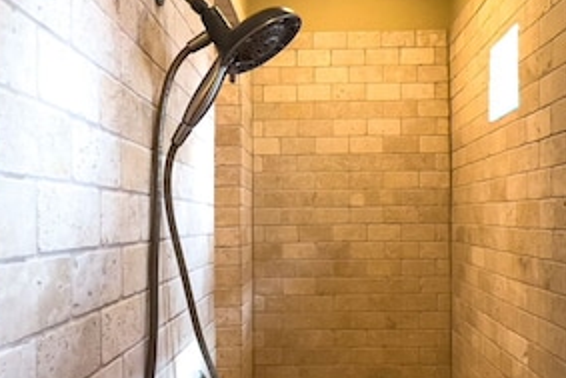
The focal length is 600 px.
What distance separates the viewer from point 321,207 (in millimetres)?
3179

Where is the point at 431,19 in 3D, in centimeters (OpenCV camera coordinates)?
(78, -88, 324)

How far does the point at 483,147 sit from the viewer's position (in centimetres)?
254

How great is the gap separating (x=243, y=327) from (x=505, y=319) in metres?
1.17

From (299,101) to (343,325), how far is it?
47.4 inches

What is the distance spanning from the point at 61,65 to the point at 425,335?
2.65 metres

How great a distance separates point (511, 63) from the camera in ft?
7.27

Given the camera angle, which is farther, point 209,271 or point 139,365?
point 209,271

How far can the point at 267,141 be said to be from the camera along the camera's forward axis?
321 centimetres

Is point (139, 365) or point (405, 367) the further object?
point (405, 367)

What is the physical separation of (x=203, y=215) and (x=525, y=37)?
1208 mm

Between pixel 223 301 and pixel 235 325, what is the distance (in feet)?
0.40

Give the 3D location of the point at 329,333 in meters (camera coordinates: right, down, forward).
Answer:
(0.25, 0.77, 3.13)

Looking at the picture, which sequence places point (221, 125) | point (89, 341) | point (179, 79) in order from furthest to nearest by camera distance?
point (221, 125), point (179, 79), point (89, 341)

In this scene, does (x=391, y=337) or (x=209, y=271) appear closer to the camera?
(x=209, y=271)

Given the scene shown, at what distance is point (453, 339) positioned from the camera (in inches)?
120

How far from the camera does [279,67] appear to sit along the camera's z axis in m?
3.22

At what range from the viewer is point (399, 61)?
10.5 ft

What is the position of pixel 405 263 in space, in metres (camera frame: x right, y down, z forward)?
(0.65, 0.40, 3.14)

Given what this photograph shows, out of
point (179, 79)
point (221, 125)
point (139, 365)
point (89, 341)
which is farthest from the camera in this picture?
point (221, 125)

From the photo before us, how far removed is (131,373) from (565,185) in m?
1.23

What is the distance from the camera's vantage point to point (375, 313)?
3129 mm

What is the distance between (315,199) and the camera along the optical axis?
3187mm
